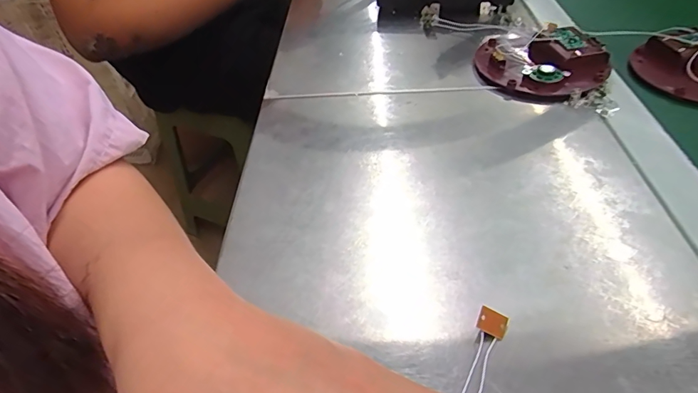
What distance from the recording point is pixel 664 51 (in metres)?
0.41

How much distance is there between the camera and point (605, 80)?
1.270ft

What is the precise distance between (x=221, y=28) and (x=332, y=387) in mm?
707

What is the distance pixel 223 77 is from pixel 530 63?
0.54m

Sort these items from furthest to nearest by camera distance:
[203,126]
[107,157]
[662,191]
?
1. [203,126]
2. [662,191]
3. [107,157]

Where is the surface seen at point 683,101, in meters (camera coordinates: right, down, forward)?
(0.297, -0.084, 0.380)

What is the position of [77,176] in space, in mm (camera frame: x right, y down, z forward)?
(-155, -11, 244)

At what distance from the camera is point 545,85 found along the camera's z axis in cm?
38.3

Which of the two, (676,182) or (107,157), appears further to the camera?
(676,182)

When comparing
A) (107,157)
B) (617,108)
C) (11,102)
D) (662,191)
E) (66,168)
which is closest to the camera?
(11,102)

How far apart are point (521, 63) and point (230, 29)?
49.2 centimetres

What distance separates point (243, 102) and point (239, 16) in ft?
0.50

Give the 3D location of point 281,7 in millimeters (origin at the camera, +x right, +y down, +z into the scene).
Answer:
(-101, -284, 644)

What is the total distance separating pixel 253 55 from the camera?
723mm

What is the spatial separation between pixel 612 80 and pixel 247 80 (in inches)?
22.21

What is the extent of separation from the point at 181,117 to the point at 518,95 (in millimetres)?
769

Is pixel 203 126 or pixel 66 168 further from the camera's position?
pixel 203 126

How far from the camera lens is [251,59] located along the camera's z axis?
727 mm

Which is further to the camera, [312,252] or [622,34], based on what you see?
[622,34]

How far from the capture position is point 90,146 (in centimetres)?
25.1

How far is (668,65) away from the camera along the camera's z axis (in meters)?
0.40

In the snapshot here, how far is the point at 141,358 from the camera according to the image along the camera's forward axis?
140mm

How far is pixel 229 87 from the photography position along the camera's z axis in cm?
77.8
